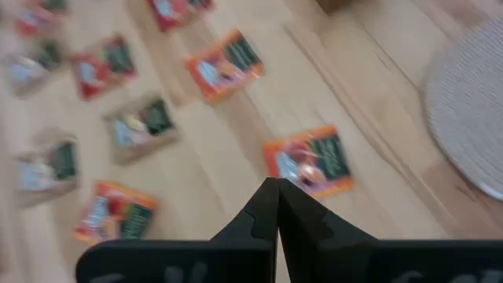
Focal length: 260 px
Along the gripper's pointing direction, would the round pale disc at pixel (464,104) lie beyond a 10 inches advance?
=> no
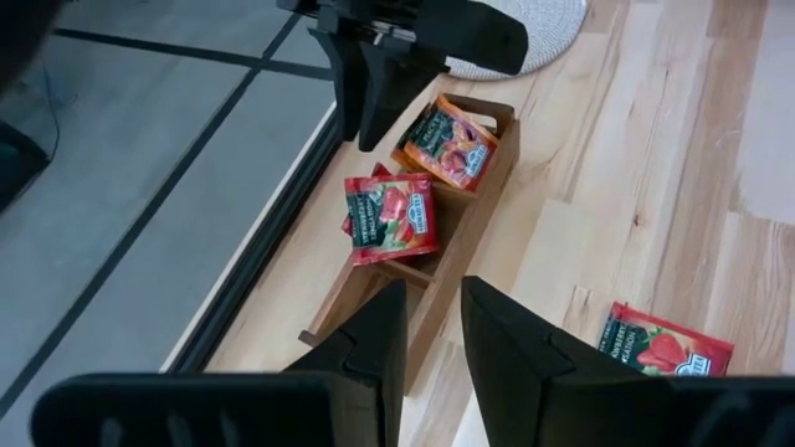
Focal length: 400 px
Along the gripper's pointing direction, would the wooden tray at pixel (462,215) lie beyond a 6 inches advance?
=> yes
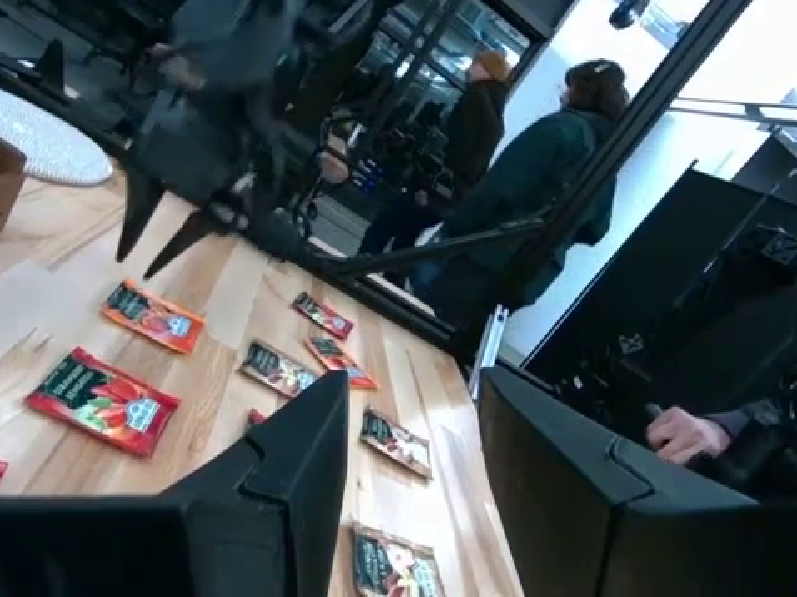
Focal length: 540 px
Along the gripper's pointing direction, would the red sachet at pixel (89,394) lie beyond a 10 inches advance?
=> no
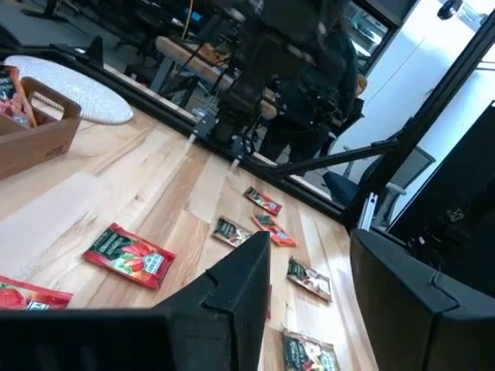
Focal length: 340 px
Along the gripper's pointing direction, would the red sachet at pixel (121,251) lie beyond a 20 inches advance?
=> no
